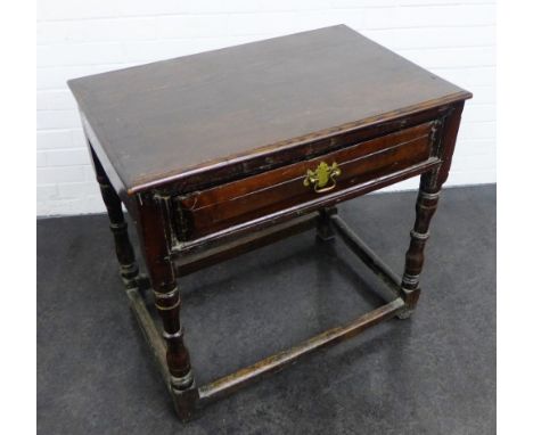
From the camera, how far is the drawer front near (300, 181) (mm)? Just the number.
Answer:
1653
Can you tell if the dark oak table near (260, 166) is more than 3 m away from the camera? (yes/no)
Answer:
no
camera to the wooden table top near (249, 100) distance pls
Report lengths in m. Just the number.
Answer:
1.725
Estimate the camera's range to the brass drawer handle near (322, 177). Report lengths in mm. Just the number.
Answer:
1673
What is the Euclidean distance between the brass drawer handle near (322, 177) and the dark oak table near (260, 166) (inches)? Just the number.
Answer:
6.3
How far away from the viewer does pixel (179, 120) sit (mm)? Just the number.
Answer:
1665
